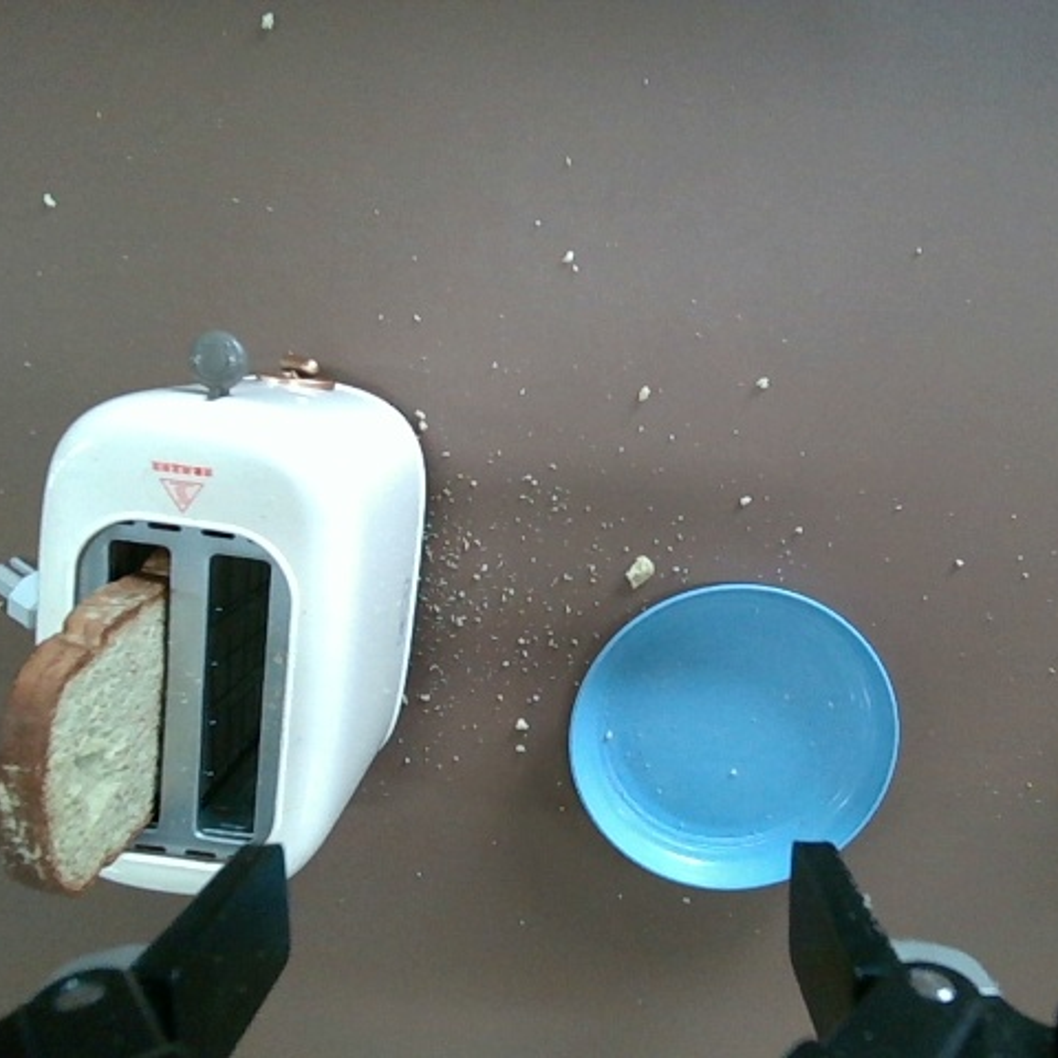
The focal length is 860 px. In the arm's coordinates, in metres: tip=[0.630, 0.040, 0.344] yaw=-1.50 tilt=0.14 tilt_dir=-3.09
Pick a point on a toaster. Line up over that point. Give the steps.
Toaster: pixel (276, 486)
Spot straight below the gripper: (579, 508)
Gap right in the image: about -0.116 m
Gap up in the image: about 0.043 m
Image right, in the arm's axes = (cos(yaw), sin(yaw)) = (cos(-1.50), sin(-1.50)) = (0.071, -0.997)
Image up, in the arm's axes = (-sin(yaw), cos(yaw)) = (0.997, 0.071)
Move = gap right * image right + gap up * image up = -0.116 * (0.071, -0.997) + 0.043 * (0.997, 0.071) = (0.035, 0.119) m
New position = tip + move = (0.630, 0.040) + (0.035, 0.119) = (0.665, 0.159) m
Distance to move = sqrt(0.035^2 + 0.119^2) = 0.124 m
Lined up to begin with (within 0.02 m)? 0.124 >= 0.02, so no
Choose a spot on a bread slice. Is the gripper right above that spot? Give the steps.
Bread slice: pixel (82, 726)
Spot straight below the gripper: (579, 508)
Gap right in the image: about -0.177 m
Gap up in the image: about -0.036 m
Image right, in the arm's axes = (cos(yaw), sin(yaw)) = (cos(-1.50), sin(-1.50)) = (0.071, -0.997)
Image up, in the arm's axes = (-sin(yaw), cos(yaw)) = (0.997, 0.071)
Move = gap right * image right + gap up * image up = -0.177 * (0.071, -0.997) + (-0.036) * (0.997, 0.071) = (-0.048, 0.174) m
New position = tip + move = (0.630, 0.040) + (-0.048, 0.174) = (0.582, 0.214) m
Distance to move = sqrt((-0.048)^2 + 0.174^2) = 0.180 m
Lined up (within 0.02 m)? 0.180 >= 0.02, so no
